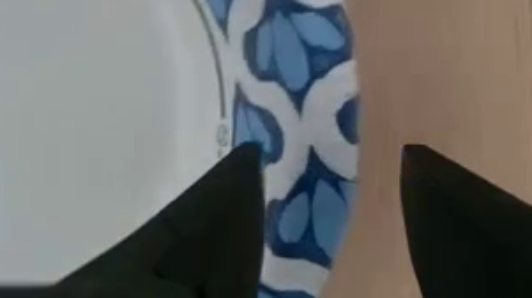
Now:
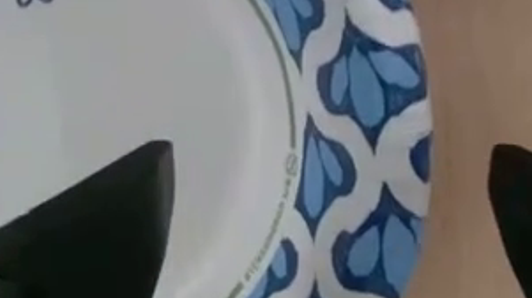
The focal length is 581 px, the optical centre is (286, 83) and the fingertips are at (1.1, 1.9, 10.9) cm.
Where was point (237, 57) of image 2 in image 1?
[163, 29]
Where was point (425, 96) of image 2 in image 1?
[350, 57]
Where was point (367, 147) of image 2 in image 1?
[293, 111]
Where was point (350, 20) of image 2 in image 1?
out of view
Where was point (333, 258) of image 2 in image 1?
[265, 226]
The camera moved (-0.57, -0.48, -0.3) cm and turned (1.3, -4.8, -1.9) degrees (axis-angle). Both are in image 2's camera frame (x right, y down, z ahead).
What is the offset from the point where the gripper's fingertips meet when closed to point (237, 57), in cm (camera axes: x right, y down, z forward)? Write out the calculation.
In image 1: (163, 29)
Lens distortion: small
With the camera's turn undone = (163, 29) rotated by (-1.3, 4.8, 1.9) degrees = (215, 40)
Disparity in x = 215 - 237 = -22 px
Pixels from centre = 215 - 286 = -71 px
Depth = (focal length · move right - pixels from centre · move ahead) / disparity = (581 · (-0.57) - (-71) · (-0.3)) / (-22) = (-331.17 - 21.3) / (-22) = -352.47 / (-22) = 16.0 cm
Right of the camera = (x - centre x) · depth / focal length = (237 - 286) · 16.0 / 581 = -1.3 cm
Down from the camera = (y - centre y) · depth / focal length = (57 - 83) · 16.0 / 581 = -0.7 cm
From the fingertips = (right, down, depth) - fingertips = (-1.3, -0.7, 16.0) - (1.1, 1.9, 10.9) = (-2.4, -2.6, 5.1) cm
Would closing now pinch that exact spot? no
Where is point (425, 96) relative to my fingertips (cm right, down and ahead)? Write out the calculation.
In image 1: (350, 57)
Lens distortion: small
With the camera's turn undone = (350, 57) rotated by (-1.3, 4.8, 1.9) degrees = (400, 73)
Disparity in x = 400 - 425 = -25 px
Pixels from centre = 400 - 286 = 114 px
Depth = (focal length · move right - pixels from centre · move ahead) / disparity = (581 · (-0.57) - 114 · (-0.3)) / (-25) = (-331.17 - (-34.2)) / (-25) = -296.97 / (-25) = 11.9 cm
Right of the camera = (x - centre x) · depth / focal length = (425 - 286) · 11.9 / 581 = 2.8 cm
Down from the camera = (y - centre y) · depth / focal length = (96 - 83) · 11.9 / 581 = 0.3 cm
From the fingertips = (right, down, depth) - fingertips = (2.8, 0.3, 11.9) - (1.1, 1.9, 10.9) = (1.7, -1.6, 1.0) cm
Would closing now pinch that exact spot? maybe
